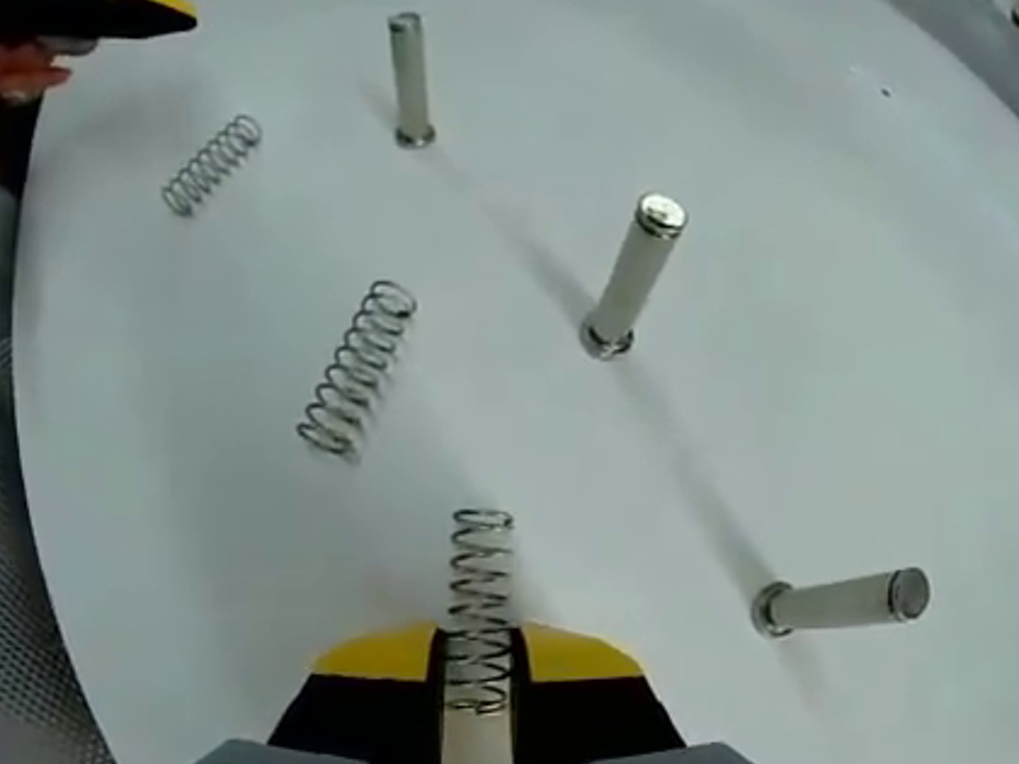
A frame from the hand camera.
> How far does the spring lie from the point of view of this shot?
~125mm.
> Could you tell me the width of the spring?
~17mm.
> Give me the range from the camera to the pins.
~117mm.
